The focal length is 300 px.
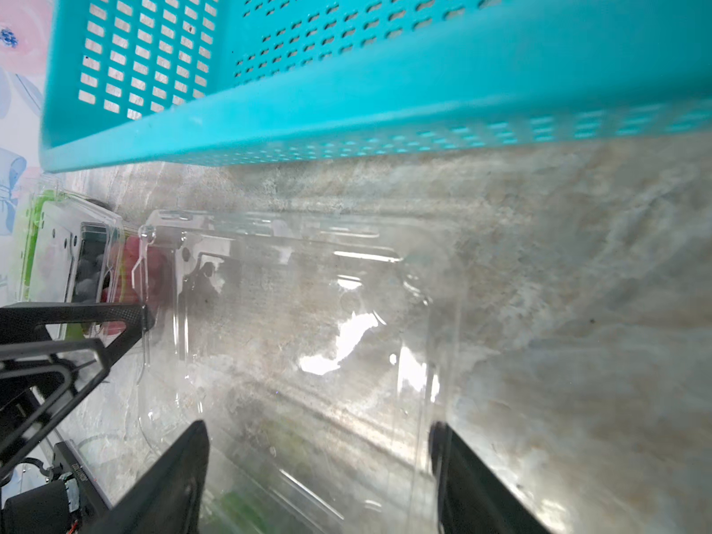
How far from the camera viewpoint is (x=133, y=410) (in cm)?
32.6

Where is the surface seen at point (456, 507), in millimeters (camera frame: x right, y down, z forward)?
(27, 61, 84)

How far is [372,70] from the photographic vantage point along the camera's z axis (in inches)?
2.43

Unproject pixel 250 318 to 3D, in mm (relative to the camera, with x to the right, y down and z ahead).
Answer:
(-84, 38, 228)

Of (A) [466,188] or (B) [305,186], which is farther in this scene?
(B) [305,186]

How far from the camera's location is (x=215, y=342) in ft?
0.818

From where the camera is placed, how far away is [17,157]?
20.23 inches

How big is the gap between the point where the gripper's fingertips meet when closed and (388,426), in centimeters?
8.3

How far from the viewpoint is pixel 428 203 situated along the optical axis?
161 millimetres

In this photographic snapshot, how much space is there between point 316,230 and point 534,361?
0.444ft

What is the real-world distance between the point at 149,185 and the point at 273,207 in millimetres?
220

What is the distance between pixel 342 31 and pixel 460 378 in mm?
208

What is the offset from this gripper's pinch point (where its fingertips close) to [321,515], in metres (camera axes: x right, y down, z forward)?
(-0.014, 0.094, 0.090)

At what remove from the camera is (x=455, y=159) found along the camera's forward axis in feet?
0.510

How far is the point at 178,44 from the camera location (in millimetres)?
234

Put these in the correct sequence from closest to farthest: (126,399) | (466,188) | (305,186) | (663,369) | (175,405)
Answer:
(663,369), (466,188), (305,186), (175,405), (126,399)

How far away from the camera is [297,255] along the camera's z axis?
0.677 feet

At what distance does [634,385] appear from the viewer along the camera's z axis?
0.396 feet

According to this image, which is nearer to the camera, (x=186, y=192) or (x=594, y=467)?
(x=594, y=467)

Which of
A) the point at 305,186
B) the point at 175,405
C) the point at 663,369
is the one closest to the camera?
the point at 663,369

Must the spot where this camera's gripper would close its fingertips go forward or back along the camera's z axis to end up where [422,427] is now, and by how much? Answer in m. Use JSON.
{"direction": "forward", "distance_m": 0.063}

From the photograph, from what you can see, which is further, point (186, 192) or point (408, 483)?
point (186, 192)

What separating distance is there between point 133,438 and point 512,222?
0.422 m

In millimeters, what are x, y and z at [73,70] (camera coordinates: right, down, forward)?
(-195, -126, 189)

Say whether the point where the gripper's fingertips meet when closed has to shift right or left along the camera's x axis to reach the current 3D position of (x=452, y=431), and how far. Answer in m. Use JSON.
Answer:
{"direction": "right", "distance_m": 0.037}

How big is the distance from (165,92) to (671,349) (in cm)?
33.3

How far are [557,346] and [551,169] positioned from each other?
70 mm
